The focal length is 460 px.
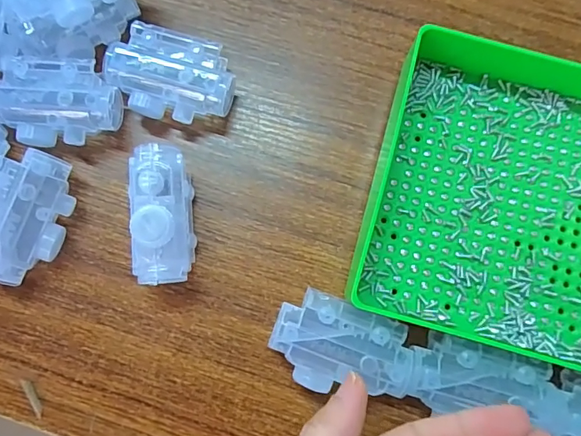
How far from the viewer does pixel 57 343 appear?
244mm

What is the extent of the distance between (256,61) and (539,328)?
0.693 ft

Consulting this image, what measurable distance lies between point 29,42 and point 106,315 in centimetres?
15.5

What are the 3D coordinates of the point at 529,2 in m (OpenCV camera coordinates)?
(0.144, -0.130, 0.288)

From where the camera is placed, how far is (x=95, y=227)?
25.4cm

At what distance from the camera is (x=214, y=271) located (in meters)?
0.256

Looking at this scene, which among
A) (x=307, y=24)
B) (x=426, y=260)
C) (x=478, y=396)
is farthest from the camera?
(x=307, y=24)

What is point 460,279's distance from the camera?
0.817ft

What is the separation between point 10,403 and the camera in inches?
9.34

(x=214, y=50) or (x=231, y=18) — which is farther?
(x=231, y=18)

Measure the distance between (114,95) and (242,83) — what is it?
0.073 meters

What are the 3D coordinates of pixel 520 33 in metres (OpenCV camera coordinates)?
(0.137, -0.111, 0.285)

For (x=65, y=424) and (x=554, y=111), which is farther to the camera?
(x=554, y=111)

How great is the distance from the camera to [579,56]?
285mm

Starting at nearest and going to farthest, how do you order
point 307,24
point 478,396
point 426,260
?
1. point 478,396
2. point 426,260
3. point 307,24

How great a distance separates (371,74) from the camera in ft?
0.910

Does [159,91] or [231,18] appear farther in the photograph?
[231,18]

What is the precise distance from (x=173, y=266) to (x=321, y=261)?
8.3 cm

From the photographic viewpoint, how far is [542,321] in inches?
9.77

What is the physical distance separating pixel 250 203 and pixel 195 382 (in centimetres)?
10.2

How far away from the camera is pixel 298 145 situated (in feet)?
0.880

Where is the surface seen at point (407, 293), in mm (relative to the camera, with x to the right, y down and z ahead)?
(61, 39, 248)

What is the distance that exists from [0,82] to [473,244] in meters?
0.265
